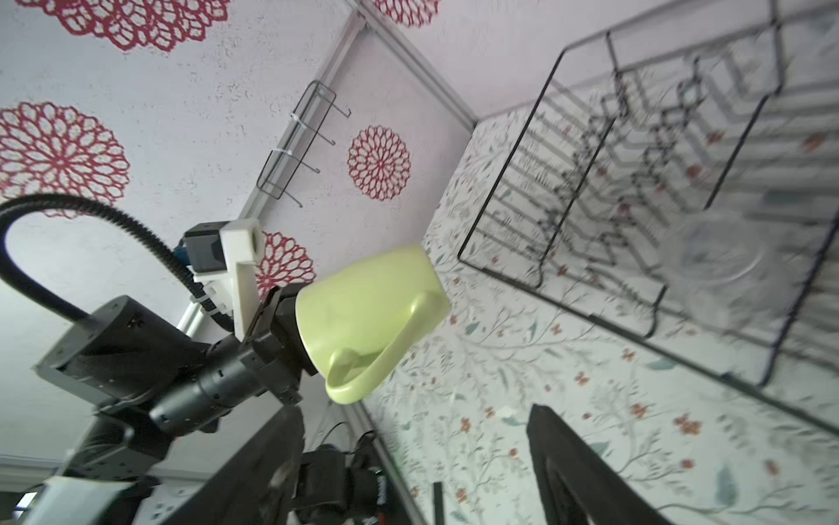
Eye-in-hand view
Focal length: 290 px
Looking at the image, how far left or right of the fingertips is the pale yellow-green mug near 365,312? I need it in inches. Left by 1.3 inches
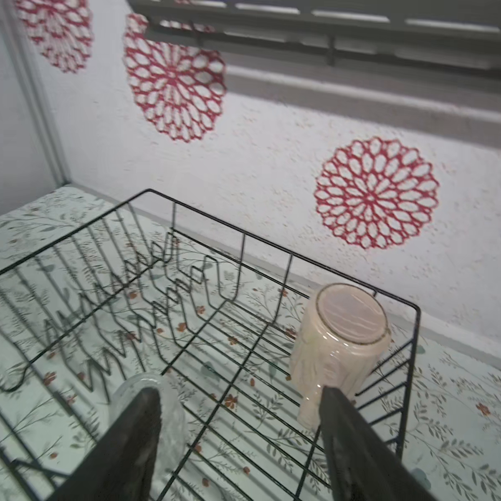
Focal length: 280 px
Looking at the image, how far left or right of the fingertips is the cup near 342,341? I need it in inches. Right by 3.9 inches
